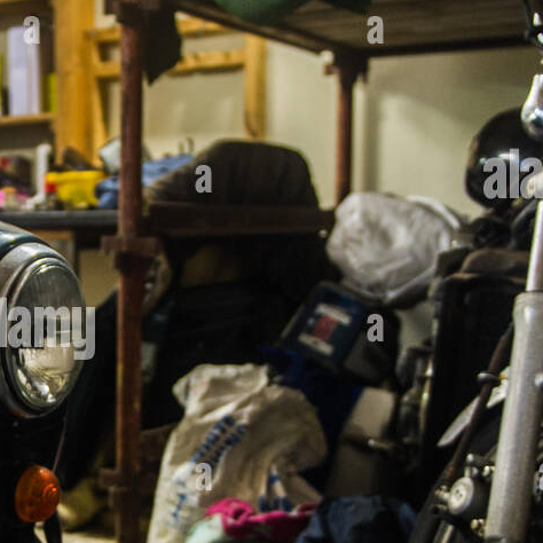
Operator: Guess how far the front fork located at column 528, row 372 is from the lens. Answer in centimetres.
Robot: 201.9
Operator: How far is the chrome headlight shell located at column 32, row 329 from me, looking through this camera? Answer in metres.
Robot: 1.920
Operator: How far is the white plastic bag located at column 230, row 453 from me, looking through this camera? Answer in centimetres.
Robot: 292.2
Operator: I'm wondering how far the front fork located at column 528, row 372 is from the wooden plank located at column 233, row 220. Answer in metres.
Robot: 1.327
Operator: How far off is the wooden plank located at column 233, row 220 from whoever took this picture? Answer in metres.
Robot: 3.291
